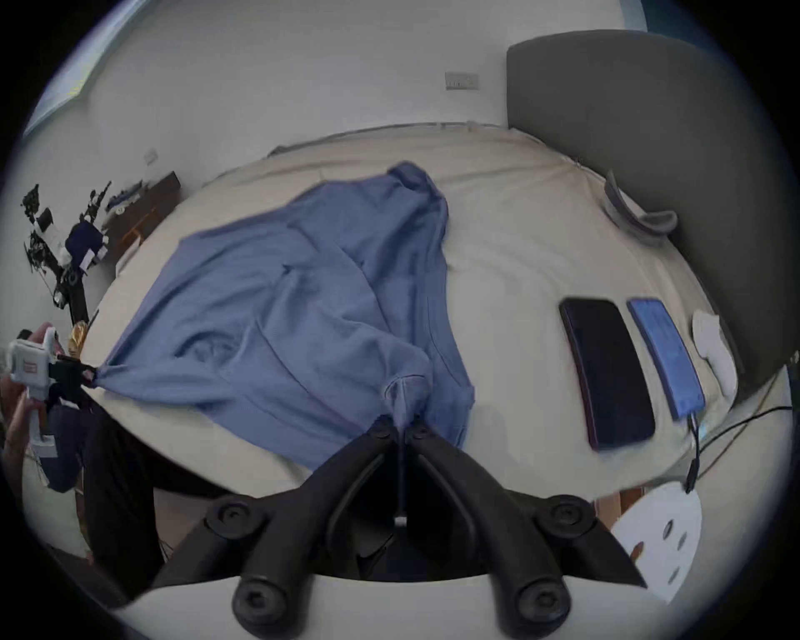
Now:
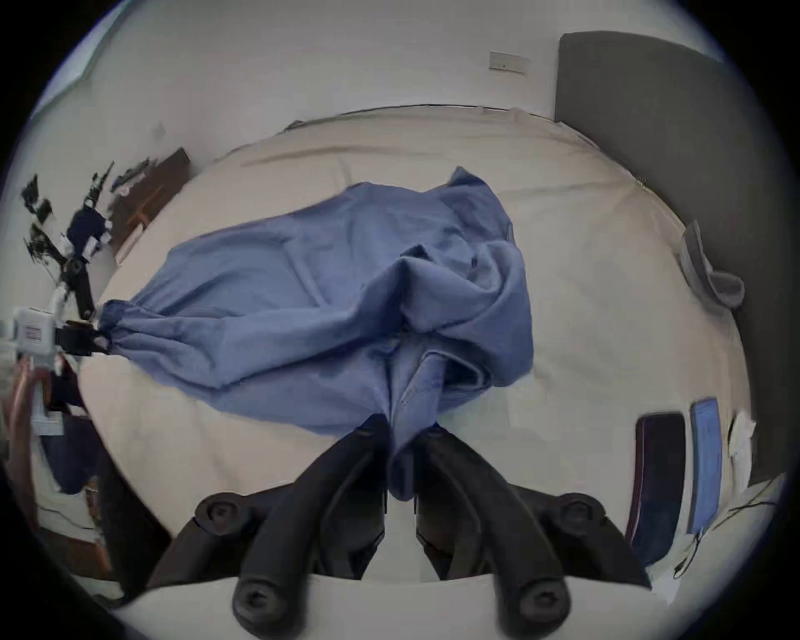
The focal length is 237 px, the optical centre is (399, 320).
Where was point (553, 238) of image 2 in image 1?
[479, 200]
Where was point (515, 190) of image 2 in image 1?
[452, 176]
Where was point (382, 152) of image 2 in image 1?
[352, 164]
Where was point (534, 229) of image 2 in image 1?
[463, 197]
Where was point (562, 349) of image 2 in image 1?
[481, 257]
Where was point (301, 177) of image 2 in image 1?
[288, 186]
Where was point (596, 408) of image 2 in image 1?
[517, 290]
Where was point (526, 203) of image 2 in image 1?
[460, 184]
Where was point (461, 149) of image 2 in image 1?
[417, 155]
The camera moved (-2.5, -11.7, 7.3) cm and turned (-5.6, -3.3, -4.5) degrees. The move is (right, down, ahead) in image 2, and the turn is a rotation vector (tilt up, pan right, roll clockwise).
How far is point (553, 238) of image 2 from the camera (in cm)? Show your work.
In image 1: (479, 200)
Lens distortion: too large to triangulate
Depth by eye ≈ 24.4 cm
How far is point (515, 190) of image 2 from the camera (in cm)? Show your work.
In image 1: (452, 176)
Lens distortion: too large to triangulate
Depth by eye ≈ 30.3 cm
